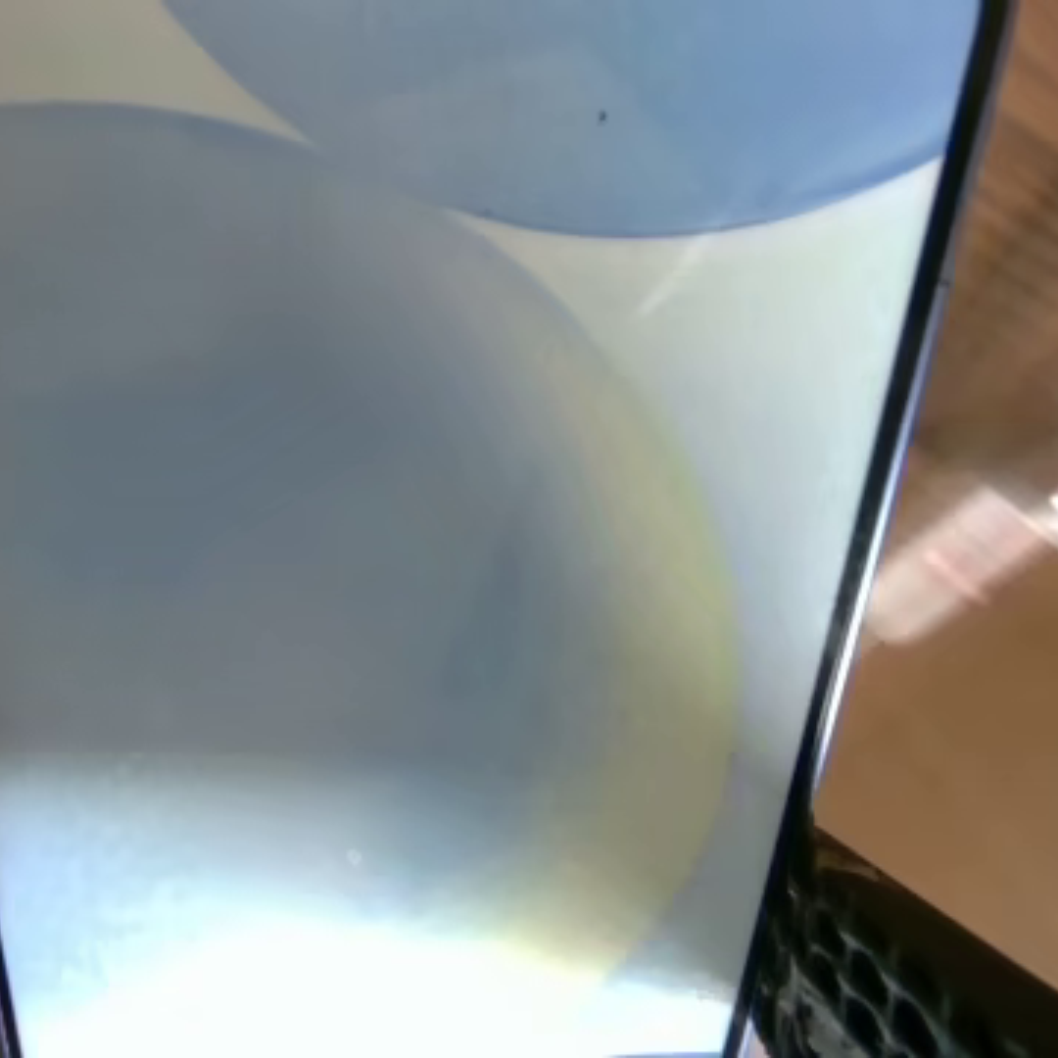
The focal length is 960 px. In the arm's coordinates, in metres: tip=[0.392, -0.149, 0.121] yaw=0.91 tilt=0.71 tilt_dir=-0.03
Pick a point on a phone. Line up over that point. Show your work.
Phone: at (401, 304)
Going straight down, the gripper lands at: (384, 869)
Error right in the image ≈ 0.013 m
Error up in the image ≈ 0.050 m
Image right, in the arm's axes = (cos(yaw), sin(yaw)) = (cos(0.91), sin(0.91)) = (0.614, 0.790)
Image up, in the arm's axes = (-sin(yaw), cos(yaw)) = (-0.790, 0.614)
Move = error right × image right + error up × image up = 0.013 × (0.614, 0.790) + 0.050 × (-0.790, 0.614) = (-0.032, 0.041) m
Target = tip + move = (0.392, -0.149) + (-0.032, 0.041) = (0.360, -0.108) m
Distance to move = √((-0.032)² + 0.041²) = 0.052 m
Lined up to begin with (within 0.02 m)? 0.052 ≥ 0.02, so no
